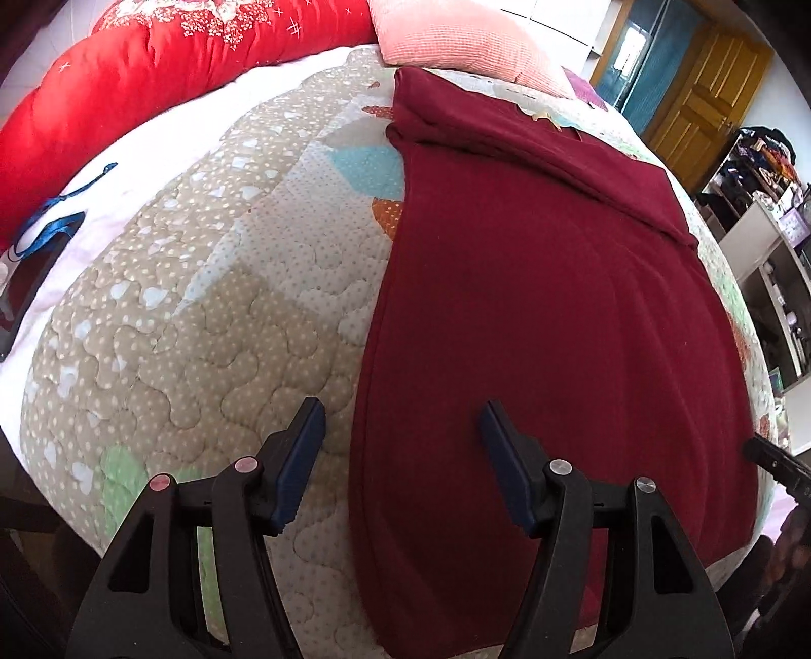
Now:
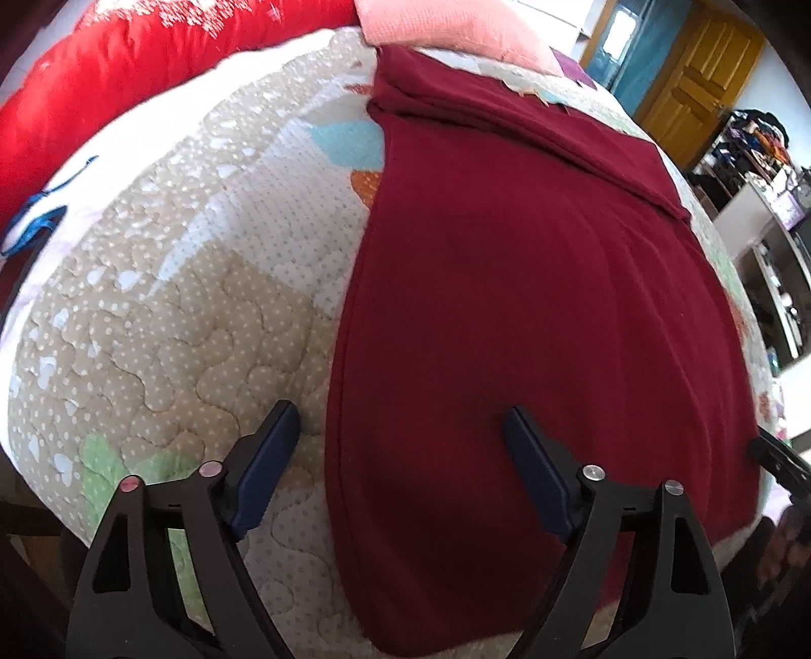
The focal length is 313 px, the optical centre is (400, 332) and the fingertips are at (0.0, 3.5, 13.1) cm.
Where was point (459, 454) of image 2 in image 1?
[471, 476]
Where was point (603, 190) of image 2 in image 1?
[611, 218]
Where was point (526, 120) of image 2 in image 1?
[540, 149]
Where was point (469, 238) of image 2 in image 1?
[484, 270]
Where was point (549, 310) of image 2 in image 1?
[555, 339]
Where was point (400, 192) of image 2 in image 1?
[420, 223]
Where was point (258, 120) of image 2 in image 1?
[279, 140]
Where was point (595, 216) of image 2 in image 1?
[603, 246]
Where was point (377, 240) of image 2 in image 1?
[400, 271]
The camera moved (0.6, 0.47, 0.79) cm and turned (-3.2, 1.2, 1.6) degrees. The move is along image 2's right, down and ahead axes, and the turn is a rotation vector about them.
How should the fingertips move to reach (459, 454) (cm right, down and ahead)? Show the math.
Match in image 1: (471, 476)
Lens distortion: small
With the camera's turn undone = (471, 476) rotated by (3.2, -1.2, -1.6) degrees = (466, 453)
Parallax in x = 466 - 459 = 7 px, too small to triangulate
Depth ≈ 10.1 cm
Right of the camera ≈ 2.0 cm
Down from the camera ≈ 4.2 cm
From the fingertips = (right, down, depth) - fingertips = (2.0, 4.2, 10.1) - (0.0, 3.5, 13.1) = (2.0, 0.7, -3.0) cm
Would closing now pinch that exact spot? maybe
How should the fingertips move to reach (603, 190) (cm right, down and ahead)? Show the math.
Match in image 1: (611, 218)
Lens distortion: too large to triangulate
Depth ≈ 21.1 cm
Right of the camera ≈ 17.7 cm
Down from the camera ≈ -12.4 cm
From the fingertips = (right, down, depth) - fingertips = (17.7, -12.4, 21.1) - (0.0, 3.5, 13.1) = (17.7, -15.9, 8.0) cm
Would closing now pinch that exact spot? no
